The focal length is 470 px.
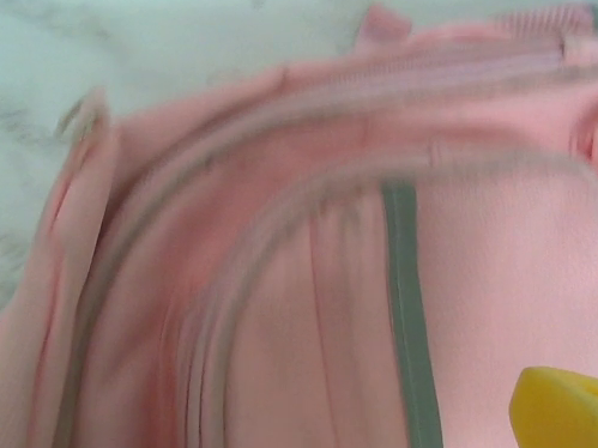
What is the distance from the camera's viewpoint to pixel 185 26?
220 mm

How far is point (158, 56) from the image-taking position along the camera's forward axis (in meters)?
0.212

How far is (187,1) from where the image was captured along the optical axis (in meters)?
0.224

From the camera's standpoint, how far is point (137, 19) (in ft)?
0.700

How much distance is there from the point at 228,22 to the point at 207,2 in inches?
0.53

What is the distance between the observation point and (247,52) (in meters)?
0.226

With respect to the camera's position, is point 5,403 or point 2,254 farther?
point 2,254

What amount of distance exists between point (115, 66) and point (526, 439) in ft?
0.665

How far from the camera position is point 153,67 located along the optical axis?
0.210m

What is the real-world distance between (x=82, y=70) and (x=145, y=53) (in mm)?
29

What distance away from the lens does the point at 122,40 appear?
20.9 centimetres

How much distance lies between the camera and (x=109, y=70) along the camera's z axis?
0.665 ft

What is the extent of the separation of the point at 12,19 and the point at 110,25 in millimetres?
40

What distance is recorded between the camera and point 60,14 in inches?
7.99

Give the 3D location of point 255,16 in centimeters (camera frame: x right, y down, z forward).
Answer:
(-2.2, -10.2, 23.3)

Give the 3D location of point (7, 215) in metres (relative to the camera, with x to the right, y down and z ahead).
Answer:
(-0.114, -0.004, 0.175)

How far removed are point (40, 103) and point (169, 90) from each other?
2.14 inches

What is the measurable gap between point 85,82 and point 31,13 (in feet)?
0.128

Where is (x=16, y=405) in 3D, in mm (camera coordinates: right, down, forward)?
(-53, 34, 82)
